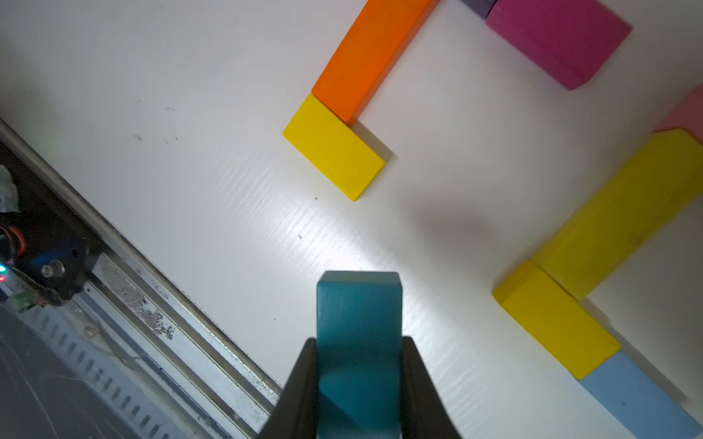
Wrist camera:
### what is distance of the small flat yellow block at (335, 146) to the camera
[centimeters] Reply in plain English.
From where the picture was taken, the small flat yellow block at (335, 146) is about 14.9cm away.

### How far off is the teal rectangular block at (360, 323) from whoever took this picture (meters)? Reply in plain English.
The teal rectangular block at (360, 323) is at a depth of 0.081m.

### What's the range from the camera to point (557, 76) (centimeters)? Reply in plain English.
The estimated depth of point (557, 76) from the camera is 13.1cm.

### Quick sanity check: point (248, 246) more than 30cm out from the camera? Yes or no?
No

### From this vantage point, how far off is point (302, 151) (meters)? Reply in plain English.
The range from the camera to point (302, 151) is 0.151m.

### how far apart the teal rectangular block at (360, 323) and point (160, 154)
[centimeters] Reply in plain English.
The direct distance between the teal rectangular block at (360, 323) and point (160, 154) works out to 19.1cm.

